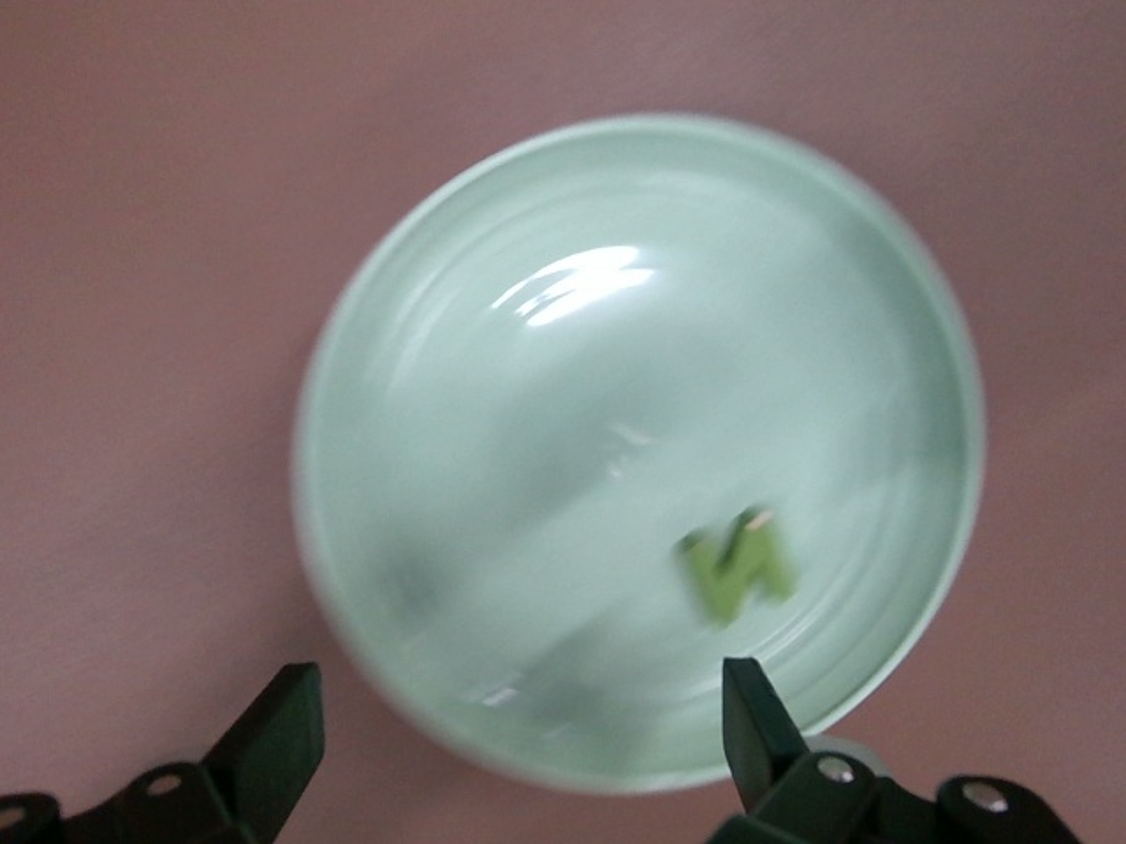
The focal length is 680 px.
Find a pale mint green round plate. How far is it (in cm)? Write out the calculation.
Position in the image: (651, 326)
Endpoints: (322, 600), (952, 303)
Apparent span = √((952 - 322)² + (600 - 303)²) = 696 px
Real span ≈ 20.1 cm
Distance = focal length · real span / apparent span = 680 · 20.1 / 696 = 19.6 cm
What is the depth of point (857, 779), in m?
0.100
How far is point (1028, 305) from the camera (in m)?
0.222
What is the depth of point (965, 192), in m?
0.215
